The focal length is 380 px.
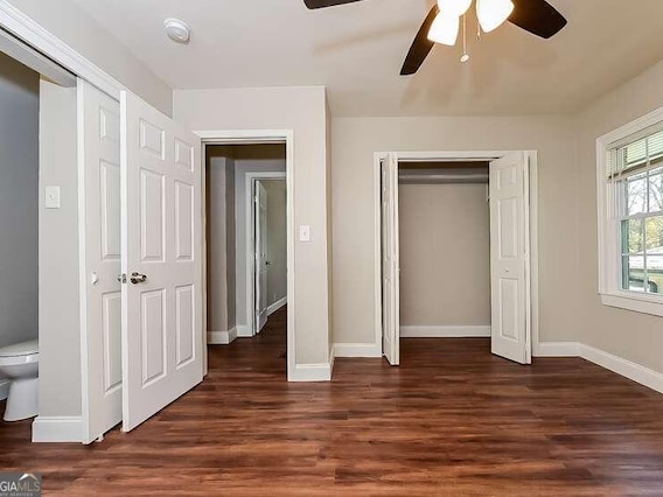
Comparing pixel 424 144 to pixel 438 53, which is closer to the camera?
pixel 438 53

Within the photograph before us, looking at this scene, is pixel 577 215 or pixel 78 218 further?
pixel 577 215

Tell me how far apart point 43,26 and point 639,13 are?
3.19 m

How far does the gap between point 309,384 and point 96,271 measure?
1.74 m

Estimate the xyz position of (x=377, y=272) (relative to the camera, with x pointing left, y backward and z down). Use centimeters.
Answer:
(-47, -388, 24)

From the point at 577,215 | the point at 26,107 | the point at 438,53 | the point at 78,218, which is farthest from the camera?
the point at 577,215

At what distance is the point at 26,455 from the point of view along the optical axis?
6.78 feet

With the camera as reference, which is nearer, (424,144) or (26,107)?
(26,107)

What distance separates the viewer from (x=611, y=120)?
3295mm

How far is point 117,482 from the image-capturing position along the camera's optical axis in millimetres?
1810

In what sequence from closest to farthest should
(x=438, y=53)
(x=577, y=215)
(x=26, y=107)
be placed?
(x=438, y=53)
(x=26, y=107)
(x=577, y=215)

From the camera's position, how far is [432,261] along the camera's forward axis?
15.9 feet

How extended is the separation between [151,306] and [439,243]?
3482 millimetres

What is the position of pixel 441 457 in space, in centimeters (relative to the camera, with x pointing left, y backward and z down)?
(-56, -194, 107)

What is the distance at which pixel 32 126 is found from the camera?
3.14 m

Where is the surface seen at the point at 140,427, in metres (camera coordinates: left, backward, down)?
(1.15, -2.35, 1.08)

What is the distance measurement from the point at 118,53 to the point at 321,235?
6.07 feet

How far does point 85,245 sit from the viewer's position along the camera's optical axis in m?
2.14

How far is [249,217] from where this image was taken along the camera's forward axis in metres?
5.09

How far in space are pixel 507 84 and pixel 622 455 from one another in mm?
2657

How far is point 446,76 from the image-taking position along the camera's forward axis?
296 cm

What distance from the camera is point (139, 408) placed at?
7.80 ft

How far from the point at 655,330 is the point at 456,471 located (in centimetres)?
217
